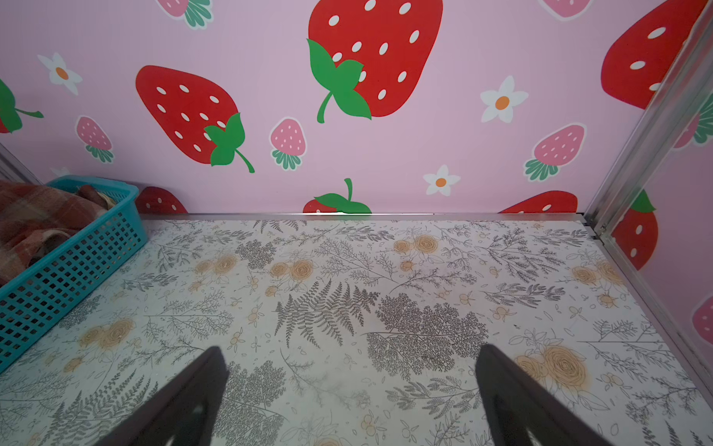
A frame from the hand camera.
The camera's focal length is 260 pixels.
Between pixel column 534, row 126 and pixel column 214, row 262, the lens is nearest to pixel column 534, row 126.
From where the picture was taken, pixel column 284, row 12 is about 13 inches away.
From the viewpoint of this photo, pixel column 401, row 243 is 18 inches away.
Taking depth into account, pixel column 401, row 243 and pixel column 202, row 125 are 16 inches apart.
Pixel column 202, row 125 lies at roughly 18 inches from the camera.
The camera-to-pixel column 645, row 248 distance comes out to 16 inches.
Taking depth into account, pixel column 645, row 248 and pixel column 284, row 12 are 24 inches apart.
